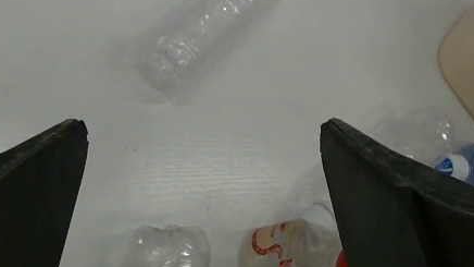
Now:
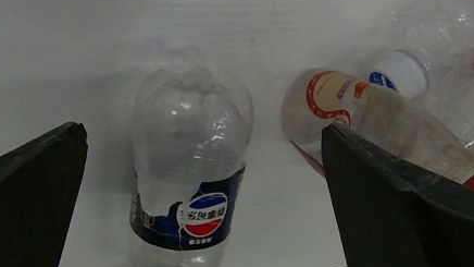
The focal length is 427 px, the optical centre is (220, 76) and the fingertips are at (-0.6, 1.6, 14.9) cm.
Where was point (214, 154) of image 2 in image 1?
out of view
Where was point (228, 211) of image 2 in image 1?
out of view
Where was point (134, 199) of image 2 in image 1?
out of view
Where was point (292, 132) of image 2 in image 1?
out of view
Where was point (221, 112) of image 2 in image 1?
[185, 245]
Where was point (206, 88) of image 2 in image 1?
[174, 229]
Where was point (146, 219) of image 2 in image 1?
out of view
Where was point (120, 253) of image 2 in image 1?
out of view
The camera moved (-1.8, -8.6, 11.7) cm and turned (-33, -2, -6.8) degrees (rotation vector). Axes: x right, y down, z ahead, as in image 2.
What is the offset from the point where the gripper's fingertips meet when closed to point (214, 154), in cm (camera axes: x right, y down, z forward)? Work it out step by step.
Match in image 1: out of view, so can't triangulate
Depth by eye ≈ 20.7 cm
Right of the camera = (x − centre x) × depth / focal length = (214 − 220) × 20.7 / 427 = -0.3 cm
Down from the camera = (y − centre y) × depth / focal length = (154 − 76) × 20.7 / 427 = 3.8 cm
From the fingertips = (right, down, depth) − fingertips = (-0.3, 3.8, 20.7) − (-0.6, 1.6, 14.9) = (0.3, 2.2, 5.8) cm
Would closing now pinch that exact spot? no
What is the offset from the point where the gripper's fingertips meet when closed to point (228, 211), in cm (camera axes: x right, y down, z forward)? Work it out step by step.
Match in image 1: out of view, so can't triangulate
Depth by eye ≈ 22.5 cm
Right of the camera = (x − centre x) × depth / focal length = (228 − 220) × 22.5 / 427 = 0.4 cm
Down from the camera = (y − centre y) × depth / focal length = (211 − 76) × 22.5 / 427 = 7.1 cm
From the fingertips = (right, down, depth) − fingertips = (0.4, 7.1, 22.5) − (-0.6, 1.6, 14.9) = (1.0, 5.5, 7.6) cm
Would closing now pinch that exact spot? no
